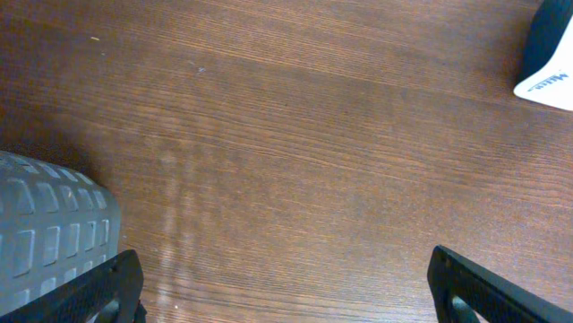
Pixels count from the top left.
How far is the grey basket at [60, 216] from the end of the gripper fingers?
Answer:
19.6 cm
